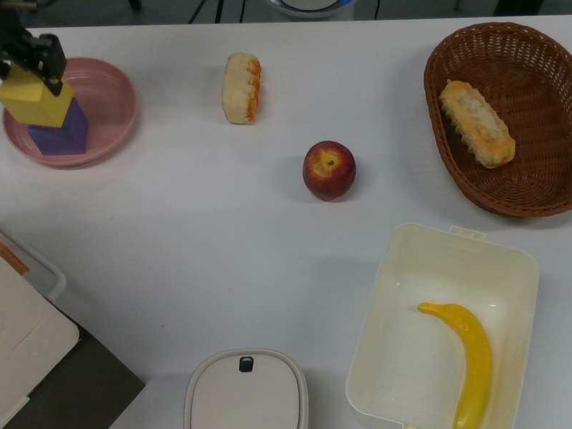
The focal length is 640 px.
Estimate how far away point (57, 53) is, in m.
0.801
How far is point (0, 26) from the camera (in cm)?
73.1
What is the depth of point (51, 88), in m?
0.855
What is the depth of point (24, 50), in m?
0.781
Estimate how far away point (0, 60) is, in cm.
83.7
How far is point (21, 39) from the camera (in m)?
0.767
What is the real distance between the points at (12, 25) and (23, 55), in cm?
4.9
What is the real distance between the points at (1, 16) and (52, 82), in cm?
12.9
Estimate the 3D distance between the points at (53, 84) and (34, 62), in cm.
4.9
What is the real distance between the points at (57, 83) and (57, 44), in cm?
7.2
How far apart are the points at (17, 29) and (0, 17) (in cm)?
3.2
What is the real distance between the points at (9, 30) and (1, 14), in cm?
2.2
